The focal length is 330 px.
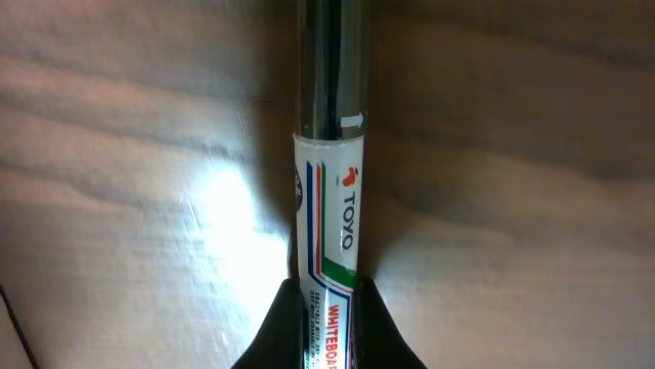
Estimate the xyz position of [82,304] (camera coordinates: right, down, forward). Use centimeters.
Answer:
(-8.0, 4.0, 10.8)

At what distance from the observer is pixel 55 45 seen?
7.3 centimetres

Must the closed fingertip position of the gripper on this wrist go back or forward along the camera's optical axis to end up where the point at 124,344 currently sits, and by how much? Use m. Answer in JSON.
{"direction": "forward", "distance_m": 0.021}

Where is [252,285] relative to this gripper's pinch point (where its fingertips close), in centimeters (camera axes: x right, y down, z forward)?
(-2.2, -0.3, 0.7)

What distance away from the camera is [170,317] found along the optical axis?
0.359 ft

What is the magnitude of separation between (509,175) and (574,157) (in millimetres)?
16

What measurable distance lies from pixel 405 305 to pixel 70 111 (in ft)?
0.347

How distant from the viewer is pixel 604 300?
0.099m

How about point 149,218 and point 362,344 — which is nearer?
point 362,344

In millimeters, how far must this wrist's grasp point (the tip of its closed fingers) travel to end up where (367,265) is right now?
17

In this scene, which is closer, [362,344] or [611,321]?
[362,344]

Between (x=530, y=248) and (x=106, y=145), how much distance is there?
4.57 inches

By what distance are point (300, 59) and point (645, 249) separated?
105mm

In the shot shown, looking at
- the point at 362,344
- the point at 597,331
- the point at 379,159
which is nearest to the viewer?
the point at 362,344

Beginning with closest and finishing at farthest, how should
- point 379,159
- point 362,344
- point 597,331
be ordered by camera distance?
point 362,344 → point 379,159 → point 597,331

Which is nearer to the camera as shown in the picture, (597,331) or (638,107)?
(638,107)

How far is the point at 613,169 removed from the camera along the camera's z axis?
0.081 meters

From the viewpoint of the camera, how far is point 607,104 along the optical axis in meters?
0.075

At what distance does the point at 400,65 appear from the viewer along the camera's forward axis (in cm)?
7.3

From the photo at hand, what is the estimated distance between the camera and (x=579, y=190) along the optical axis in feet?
0.276

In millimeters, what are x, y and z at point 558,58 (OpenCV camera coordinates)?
(51, -27, 71)

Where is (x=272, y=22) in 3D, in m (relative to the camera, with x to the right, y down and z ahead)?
(-0.011, -0.034, 0.071)

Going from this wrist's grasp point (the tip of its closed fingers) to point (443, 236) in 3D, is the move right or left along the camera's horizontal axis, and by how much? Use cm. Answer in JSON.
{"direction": "right", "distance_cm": 3.3}

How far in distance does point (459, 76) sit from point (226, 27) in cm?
5.2

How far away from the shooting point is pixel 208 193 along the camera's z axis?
8.9 cm

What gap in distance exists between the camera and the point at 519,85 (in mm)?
74
